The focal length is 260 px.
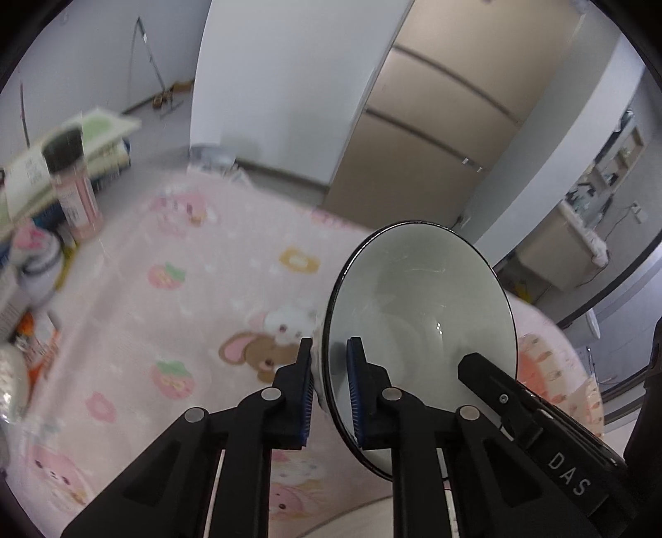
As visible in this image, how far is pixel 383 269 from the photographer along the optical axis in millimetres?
127

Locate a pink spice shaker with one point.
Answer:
(73,186)

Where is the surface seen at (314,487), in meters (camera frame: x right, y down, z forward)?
(-0.011, 0.134, 0.123)

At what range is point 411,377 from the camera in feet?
0.447

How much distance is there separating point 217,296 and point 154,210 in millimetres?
121

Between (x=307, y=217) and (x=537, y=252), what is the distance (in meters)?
1.432

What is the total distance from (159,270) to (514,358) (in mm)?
254

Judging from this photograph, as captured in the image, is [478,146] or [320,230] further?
[478,146]

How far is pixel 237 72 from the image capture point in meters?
0.942

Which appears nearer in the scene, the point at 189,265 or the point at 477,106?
the point at 189,265

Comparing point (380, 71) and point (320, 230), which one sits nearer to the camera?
point (320, 230)

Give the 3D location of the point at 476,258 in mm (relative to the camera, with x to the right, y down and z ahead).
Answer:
(79, -11, 121)

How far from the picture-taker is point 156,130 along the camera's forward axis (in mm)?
1458

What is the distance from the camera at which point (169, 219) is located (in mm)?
201

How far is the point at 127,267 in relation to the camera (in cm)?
16.1

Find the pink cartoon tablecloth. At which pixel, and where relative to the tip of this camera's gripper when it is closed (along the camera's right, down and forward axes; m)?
(199, 298), offset (-0.099, -0.020, 0.043)

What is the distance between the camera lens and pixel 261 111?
44.73 inches

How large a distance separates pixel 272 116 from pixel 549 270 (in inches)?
74.06

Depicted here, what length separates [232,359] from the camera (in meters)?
0.158
